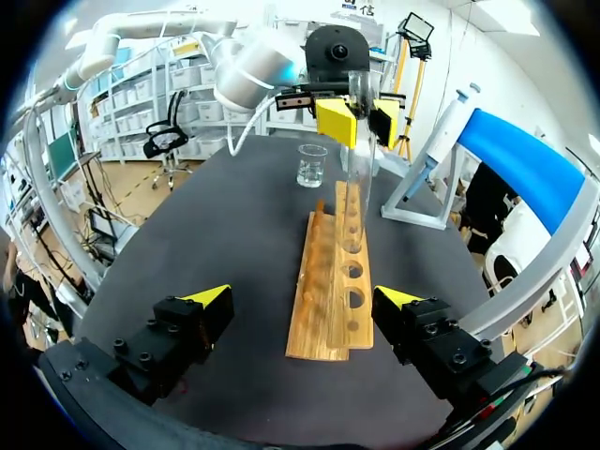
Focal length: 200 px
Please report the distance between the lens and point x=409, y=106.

177.8 centimetres

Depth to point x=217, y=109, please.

163.5 centimetres

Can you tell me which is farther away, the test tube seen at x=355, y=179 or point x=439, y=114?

point x=439, y=114

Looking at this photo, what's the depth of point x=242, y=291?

23.8 centimetres

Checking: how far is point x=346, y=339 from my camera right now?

12.5 centimetres

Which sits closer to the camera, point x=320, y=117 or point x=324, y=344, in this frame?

point x=320, y=117

